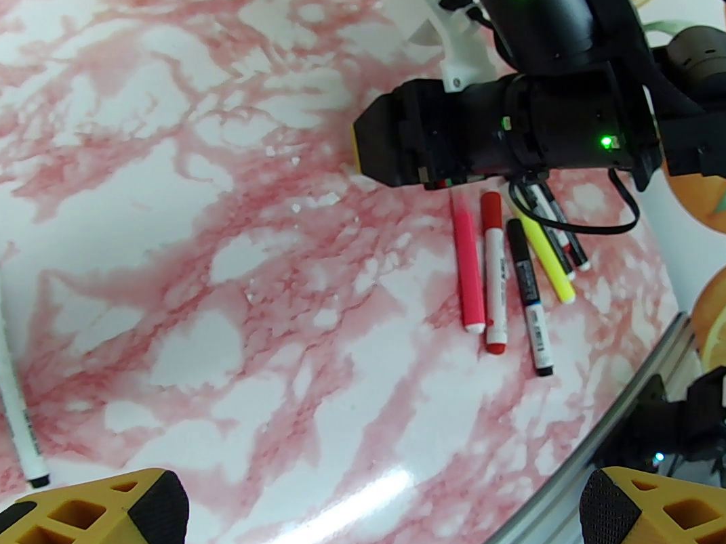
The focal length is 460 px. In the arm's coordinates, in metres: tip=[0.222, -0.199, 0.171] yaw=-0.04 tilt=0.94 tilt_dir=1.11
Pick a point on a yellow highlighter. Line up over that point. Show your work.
Yellow highlighter: pixel (537, 237)
Going straight down, the gripper lands at: (208, 454)
Error right in the image: about 0.280 m
Error up in the image: about 0.190 m
Image right, in the arm's axes = (cos(yaw), sin(yaw)) = (cos(-0.04), sin(-0.04)) = (0.999, -0.040)
Image up, in the arm's axes = (-sin(yaw), cos(yaw)) = (0.040, 0.999)
Move = error right * image right + error up * image up = 0.280 * (0.999, -0.040) + 0.190 * (0.040, 0.999) = (0.287, 0.179) m
Goal = tip + move = (0.222, -0.199) + (0.287, 0.179) = (0.509, -0.020) m
Distance to move = sqrt(0.287^2 + 0.179^2) = 0.338 m
Lined up already (within 0.02 m)? 0.338 >= 0.02, so no
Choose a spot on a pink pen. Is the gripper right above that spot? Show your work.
Pink pen: pixel (464, 225)
Going straight down, the gripper lands at: (208, 454)
Error right in the image: about 0.185 m
Error up in the image: about 0.178 m
Image right, in the arm's axes = (cos(yaw), sin(yaw)) = (cos(-0.04), sin(-0.04)) = (0.999, -0.040)
Image up, in the arm's axes = (-sin(yaw), cos(yaw)) = (0.040, 0.999)
Move = error right * image right + error up * image up = 0.185 * (0.999, -0.040) + 0.178 * (0.040, 0.999) = (0.192, 0.170) m
Goal = tip + move = (0.222, -0.199) + (0.192, 0.170) = (0.414, -0.029) m
Distance to move = sqrt(0.192^2 + 0.170^2) = 0.256 m
Lined up (within 0.02 m)? 0.256 >= 0.02, so no
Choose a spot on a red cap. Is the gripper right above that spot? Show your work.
Red cap: pixel (491, 201)
Going straight down, the gripper lands at: (208, 454)
Error right in the image: about 0.220 m
Error up in the image: about 0.210 m
Image right, in the arm's axes = (cos(yaw), sin(yaw)) = (cos(-0.04), sin(-0.04)) = (0.999, -0.040)
Image up, in the arm's axes = (-sin(yaw), cos(yaw)) = (0.040, 0.999)
Move = error right * image right + error up * image up = 0.220 * (0.999, -0.040) + 0.210 * (0.040, 0.999) = (0.228, 0.201) m
Goal = tip + move = (0.222, -0.199) + (0.228, 0.201) = (0.450, 0.002) m
Distance to move = sqrt(0.228^2 + 0.201^2) = 0.304 m
Lined up (within 0.02 m)? 0.304 >= 0.02, so no
